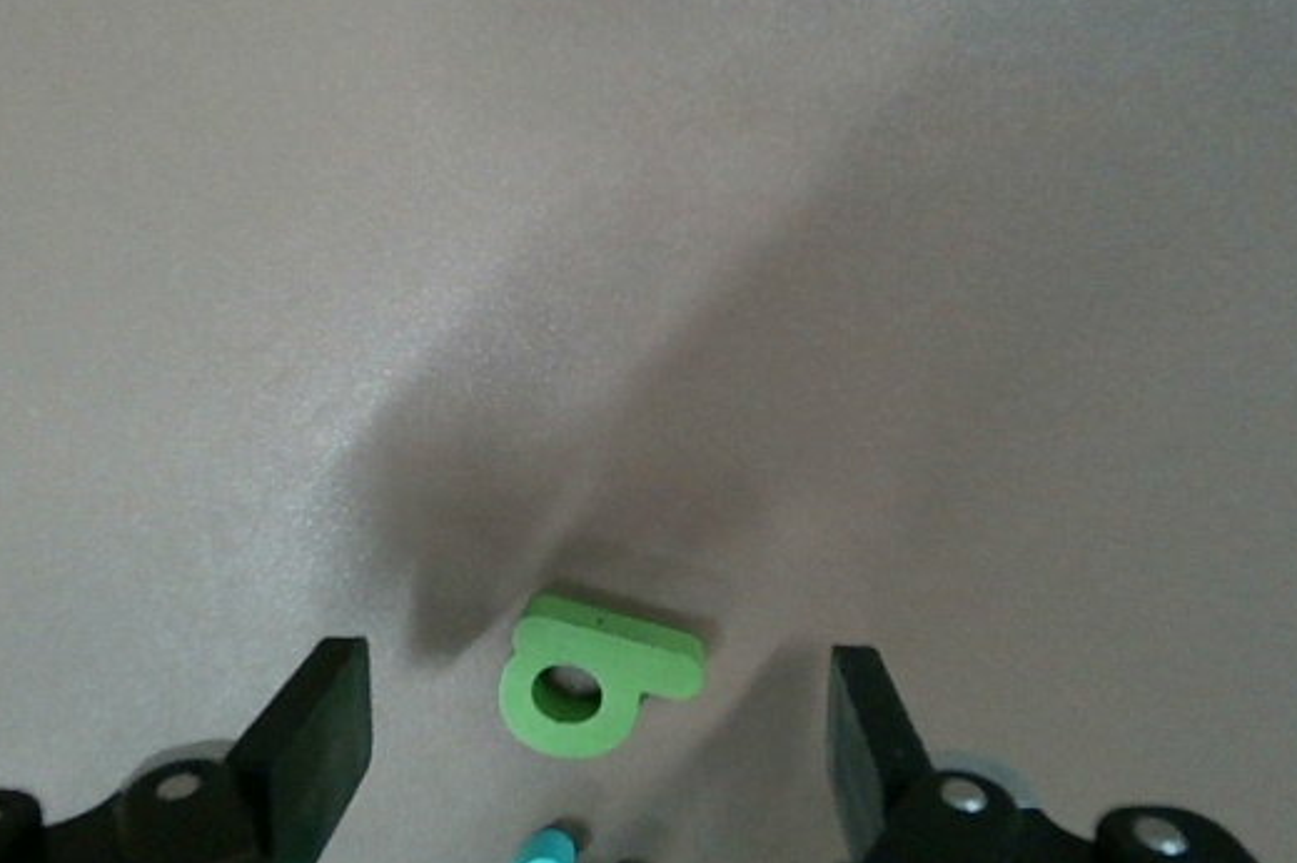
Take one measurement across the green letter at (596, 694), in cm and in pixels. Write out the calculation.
Actual size ≈ 2.5 cm
Edge pixels: (580, 756), (619, 614)
Size in the image = √((619 - 580)² + (756 - 614)²) = 147 px
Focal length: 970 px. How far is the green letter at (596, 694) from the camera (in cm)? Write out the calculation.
Distance = focal length × actual size / size in the image = 970 × 2.5 / 147 = 16.5 cm
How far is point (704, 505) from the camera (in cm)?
16.6
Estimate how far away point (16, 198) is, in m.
0.16
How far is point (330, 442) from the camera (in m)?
0.17
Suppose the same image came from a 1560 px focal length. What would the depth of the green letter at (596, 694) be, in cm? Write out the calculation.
Distance = focal length × actual size / size in the image = 1560 × 2.5 / 147 = 26.5 cm
